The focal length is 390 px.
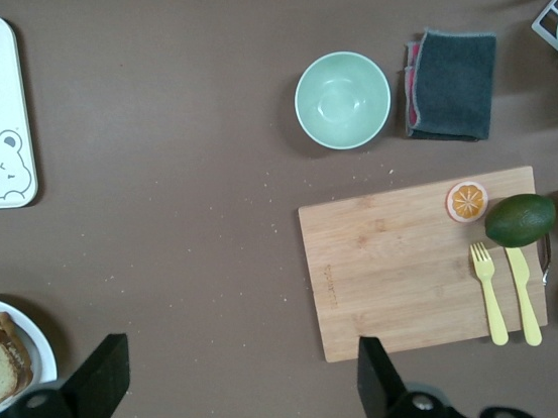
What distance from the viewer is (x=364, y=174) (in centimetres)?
56.1

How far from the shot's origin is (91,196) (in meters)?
0.571

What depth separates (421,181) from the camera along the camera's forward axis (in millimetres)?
562

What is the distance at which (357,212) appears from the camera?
55.7 centimetres

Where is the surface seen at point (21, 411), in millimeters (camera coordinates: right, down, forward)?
(-67, 53, 100)

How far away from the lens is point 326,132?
1.751 feet

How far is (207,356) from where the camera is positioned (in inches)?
23.90

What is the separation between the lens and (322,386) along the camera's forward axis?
2.006 feet

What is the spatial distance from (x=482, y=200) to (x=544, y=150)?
0.116 m

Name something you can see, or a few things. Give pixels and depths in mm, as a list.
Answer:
- plate [44, 353]: 579 mm
- board [402, 264]: 567 mm

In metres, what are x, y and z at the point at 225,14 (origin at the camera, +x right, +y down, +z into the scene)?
(-0.074, -0.268, 0.532)

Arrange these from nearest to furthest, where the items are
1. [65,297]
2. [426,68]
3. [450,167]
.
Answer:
[426,68]
[450,167]
[65,297]

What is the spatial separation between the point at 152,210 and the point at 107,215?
0.070 meters

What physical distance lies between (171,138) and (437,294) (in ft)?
1.469

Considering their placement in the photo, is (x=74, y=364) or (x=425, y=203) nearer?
(x=425, y=203)

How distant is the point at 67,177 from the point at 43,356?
274 mm

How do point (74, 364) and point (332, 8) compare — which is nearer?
point (332, 8)

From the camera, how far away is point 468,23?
529 millimetres
